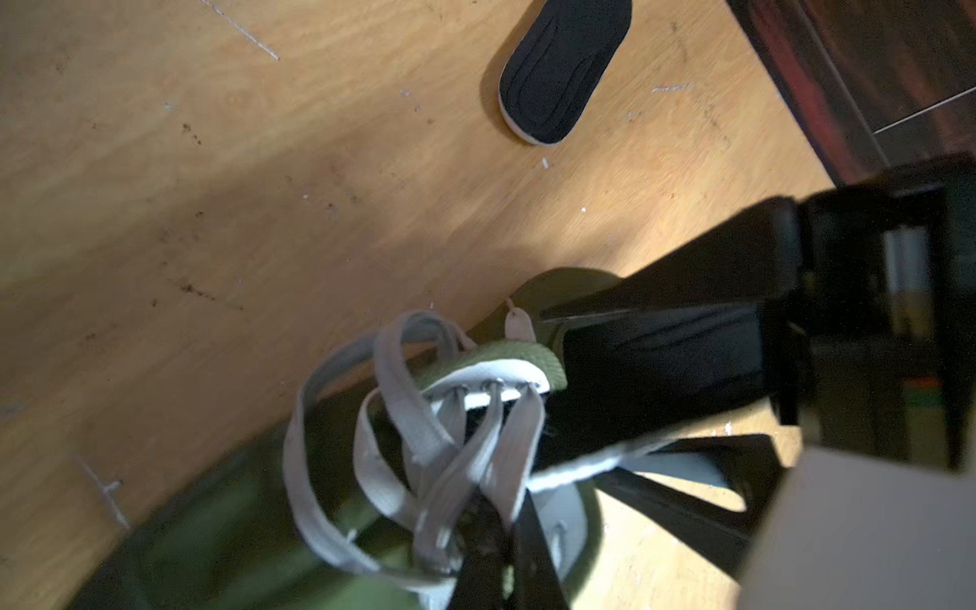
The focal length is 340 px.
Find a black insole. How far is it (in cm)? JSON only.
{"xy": [560, 58], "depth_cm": 27.3}
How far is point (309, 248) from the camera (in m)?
0.189
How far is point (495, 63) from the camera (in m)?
0.259
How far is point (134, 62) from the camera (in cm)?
17.0
